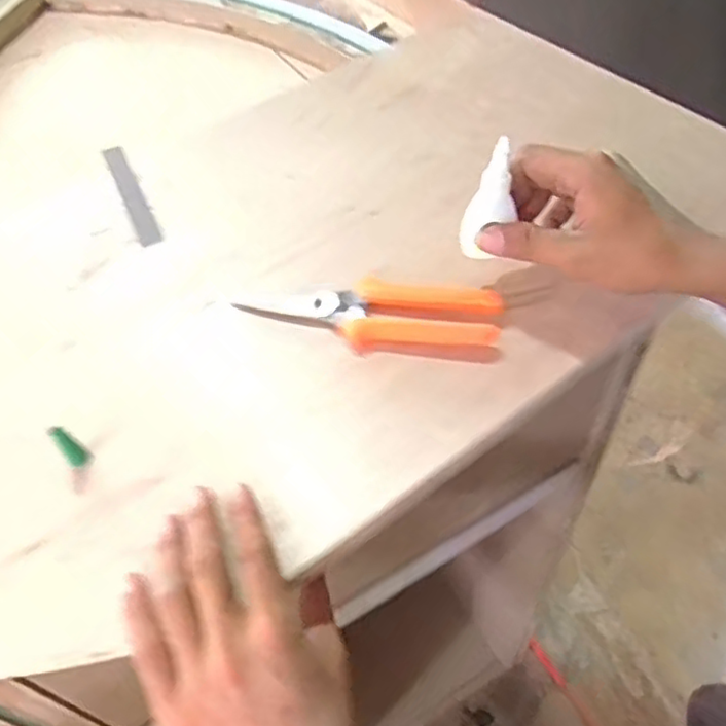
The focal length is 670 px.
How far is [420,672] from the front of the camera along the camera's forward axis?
1450 millimetres

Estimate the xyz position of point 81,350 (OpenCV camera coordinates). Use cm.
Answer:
(-19.5, -0.9, 46.6)

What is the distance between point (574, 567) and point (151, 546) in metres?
1.44

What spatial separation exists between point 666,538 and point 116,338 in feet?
5.09

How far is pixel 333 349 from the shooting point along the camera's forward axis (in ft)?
1.49

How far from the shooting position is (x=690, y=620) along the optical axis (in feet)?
5.00

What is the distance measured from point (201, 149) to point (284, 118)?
0.277 feet

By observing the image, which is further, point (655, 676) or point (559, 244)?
point (655, 676)

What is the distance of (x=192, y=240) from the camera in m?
0.54

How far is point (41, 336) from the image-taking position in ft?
1.57

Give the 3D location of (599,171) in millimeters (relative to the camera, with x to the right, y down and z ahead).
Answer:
(136, -111, 388)

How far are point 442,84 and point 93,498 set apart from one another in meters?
0.51

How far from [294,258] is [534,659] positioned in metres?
1.30

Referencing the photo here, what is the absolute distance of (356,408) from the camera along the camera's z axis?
1.416ft

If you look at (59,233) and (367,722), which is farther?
(367,722)

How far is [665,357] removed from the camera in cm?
183.3

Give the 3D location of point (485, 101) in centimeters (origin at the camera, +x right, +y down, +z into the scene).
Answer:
(12.0, -25.5, 65.7)

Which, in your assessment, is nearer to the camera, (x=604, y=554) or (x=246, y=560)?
(x=246, y=560)

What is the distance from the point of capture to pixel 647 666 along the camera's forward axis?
4.767 feet

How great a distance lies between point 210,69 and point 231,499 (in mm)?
662

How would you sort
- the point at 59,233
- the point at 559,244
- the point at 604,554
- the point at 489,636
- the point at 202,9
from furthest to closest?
1. the point at 604,554
2. the point at 489,636
3. the point at 202,9
4. the point at 59,233
5. the point at 559,244

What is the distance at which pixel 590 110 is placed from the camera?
602mm

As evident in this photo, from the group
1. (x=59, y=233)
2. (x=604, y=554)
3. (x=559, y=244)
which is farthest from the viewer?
(x=604, y=554)
